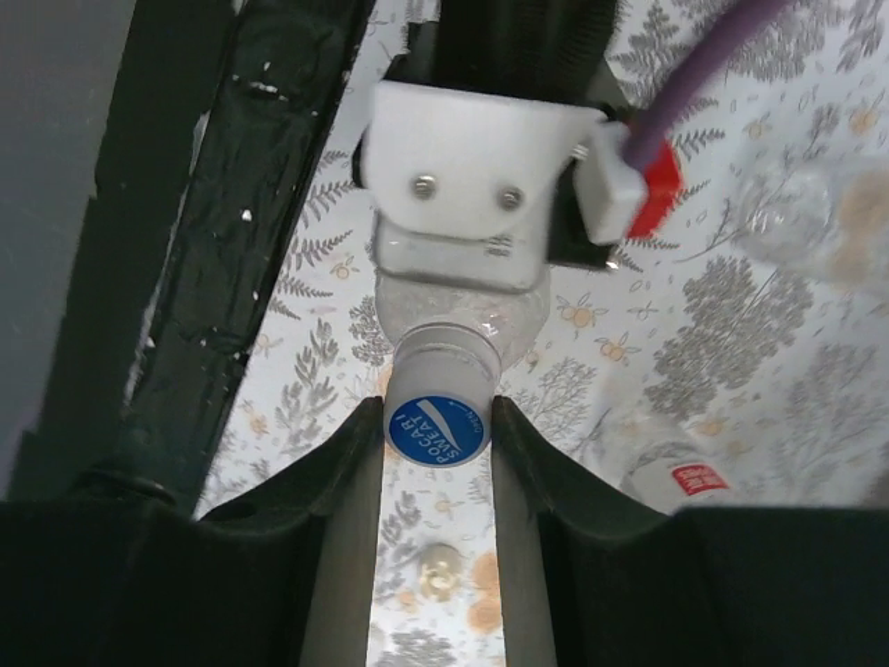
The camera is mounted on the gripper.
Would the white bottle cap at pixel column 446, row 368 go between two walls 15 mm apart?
No

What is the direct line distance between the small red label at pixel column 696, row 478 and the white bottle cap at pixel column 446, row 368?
Looks like 22.7 cm.

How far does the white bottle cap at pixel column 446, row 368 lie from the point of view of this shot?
13.1 cm from the camera.

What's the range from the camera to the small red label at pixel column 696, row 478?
About 29.7 cm.

